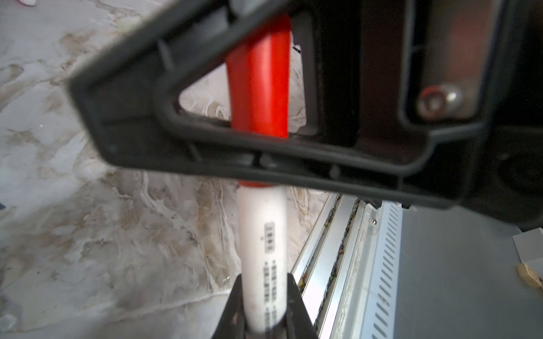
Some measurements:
[request] Camera distance of pixel (468, 272)? Reply in plain English.
[reply] The depth of pixel (468, 272) is 13 in.
[request] Depth comparison between the white-bodied pen @ (252, 223) and pixel (123, 226): which is farther? Reply in plain English.
[reply] Between pixel (123, 226) and the white-bodied pen @ (252, 223), the one that lies farther from the camera is pixel (123, 226).
[request] Which is further into the scene, pixel (462, 254) or pixel (75, 154)? Reply in plain English.
[reply] As for pixel (462, 254) and pixel (75, 154), the farther away is pixel (462, 254).
